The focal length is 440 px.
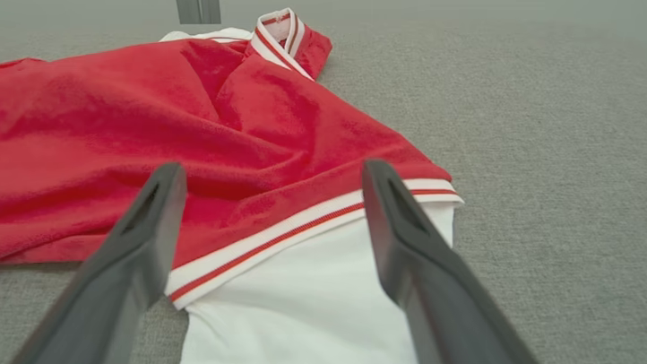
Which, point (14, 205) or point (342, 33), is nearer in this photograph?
point (14, 205)

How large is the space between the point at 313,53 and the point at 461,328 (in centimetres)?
30.4

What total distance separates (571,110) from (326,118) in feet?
0.671

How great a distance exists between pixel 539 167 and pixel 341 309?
16.7 cm

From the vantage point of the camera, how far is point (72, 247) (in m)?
0.206

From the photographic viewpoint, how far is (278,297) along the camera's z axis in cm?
20.8

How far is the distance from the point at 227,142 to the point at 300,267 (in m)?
0.077

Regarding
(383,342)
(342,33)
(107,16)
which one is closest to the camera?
(383,342)

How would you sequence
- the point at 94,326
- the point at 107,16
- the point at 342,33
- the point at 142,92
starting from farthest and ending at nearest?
1. the point at 107,16
2. the point at 342,33
3. the point at 142,92
4. the point at 94,326

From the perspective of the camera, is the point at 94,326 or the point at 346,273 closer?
the point at 94,326

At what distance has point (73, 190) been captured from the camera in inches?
8.70

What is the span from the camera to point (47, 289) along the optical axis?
20.5 cm

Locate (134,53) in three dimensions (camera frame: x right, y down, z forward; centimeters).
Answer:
(-12.3, -8.4, 27.0)

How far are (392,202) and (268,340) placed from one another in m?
0.126

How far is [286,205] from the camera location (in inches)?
8.98

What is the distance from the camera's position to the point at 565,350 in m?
0.215

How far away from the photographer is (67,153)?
23.6 centimetres

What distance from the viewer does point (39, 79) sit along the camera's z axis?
25.0 cm

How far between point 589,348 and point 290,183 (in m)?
0.152

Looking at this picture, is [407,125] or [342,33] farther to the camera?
[342,33]

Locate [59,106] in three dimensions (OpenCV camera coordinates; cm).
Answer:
(-16.0, -4.5, 24.5)

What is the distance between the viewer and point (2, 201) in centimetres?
21.5

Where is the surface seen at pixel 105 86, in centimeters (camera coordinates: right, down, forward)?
(-12.7, -5.5, 23.9)
